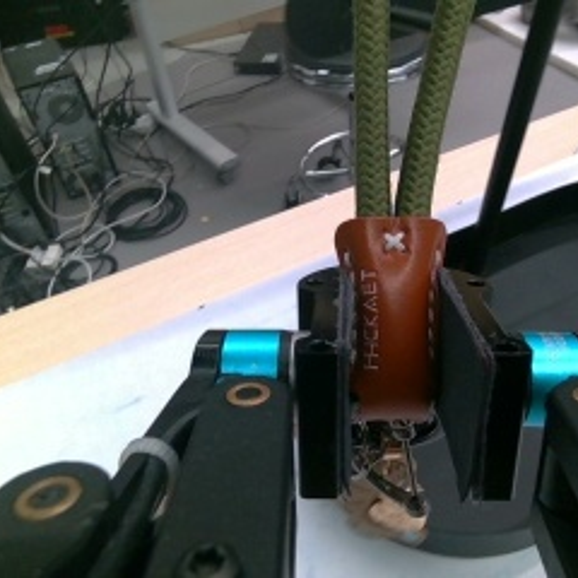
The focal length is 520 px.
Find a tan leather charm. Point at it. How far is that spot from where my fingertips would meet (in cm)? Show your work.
Where the fingertips would meet: at (384, 323), depth ≈ 11.4 cm
Tan leather charm: at (391, 246), depth ≈ 8.3 cm
Forward = object depth − fingertip depth = 8.3 − 11.4 = -3.1 cm
Right of the fingertips ≈ -0.1 cm
Down from the fingertips ≈ -1.4 cm
Straight-line distance = √(forward² + right² + down²) = √((-3.1)² + (-0.1)² + (-1.4)²) = 3.4 cm
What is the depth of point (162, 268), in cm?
37.9
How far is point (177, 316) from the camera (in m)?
0.345
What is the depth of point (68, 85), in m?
1.341
